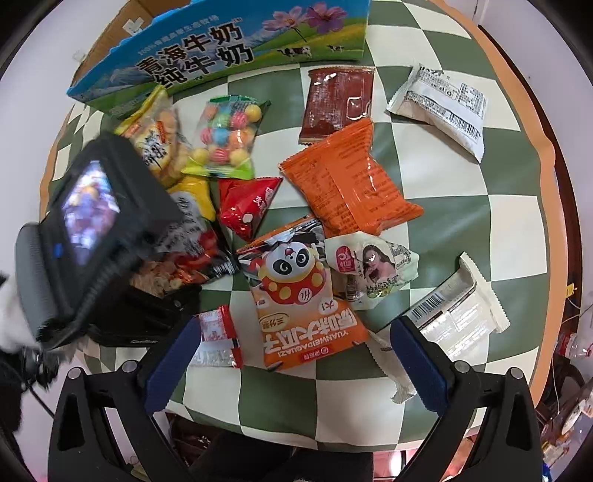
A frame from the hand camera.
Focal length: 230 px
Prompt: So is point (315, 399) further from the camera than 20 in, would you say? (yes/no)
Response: No

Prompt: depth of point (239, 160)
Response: Around 7.8 in

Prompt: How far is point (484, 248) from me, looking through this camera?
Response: Around 6.2 in

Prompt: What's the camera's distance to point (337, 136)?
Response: Around 6.7 in

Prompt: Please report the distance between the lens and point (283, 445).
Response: Around 7.4 in

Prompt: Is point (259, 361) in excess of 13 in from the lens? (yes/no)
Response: No

